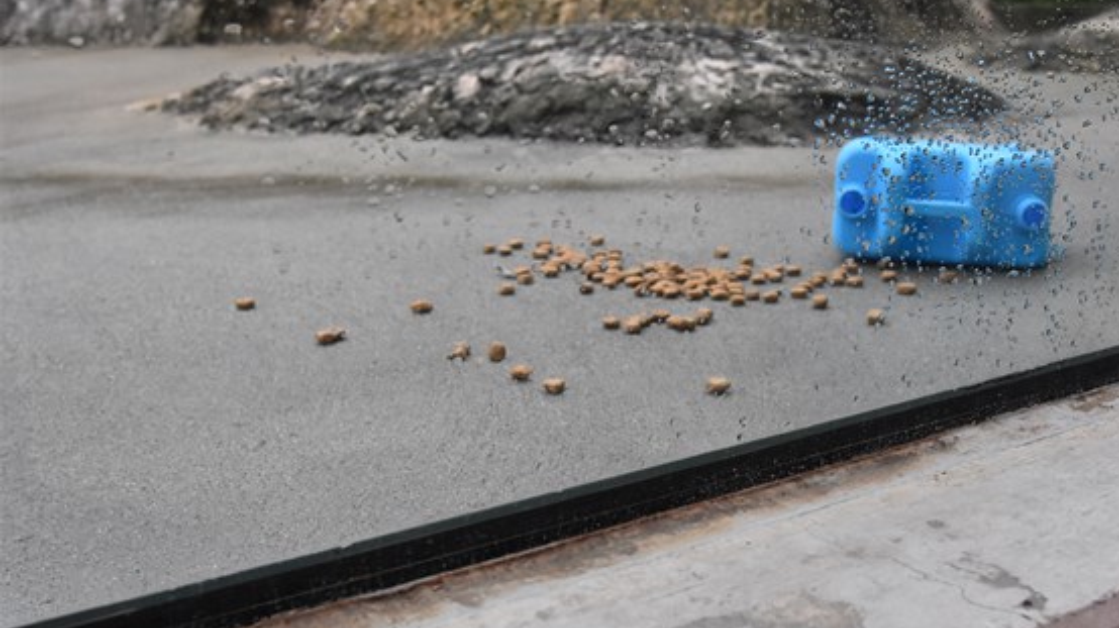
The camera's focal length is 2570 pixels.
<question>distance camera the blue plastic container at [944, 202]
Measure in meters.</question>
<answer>Somewhere near 4.166 m.</answer>
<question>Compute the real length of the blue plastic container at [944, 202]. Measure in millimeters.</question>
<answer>About 350 mm, I think.</answer>
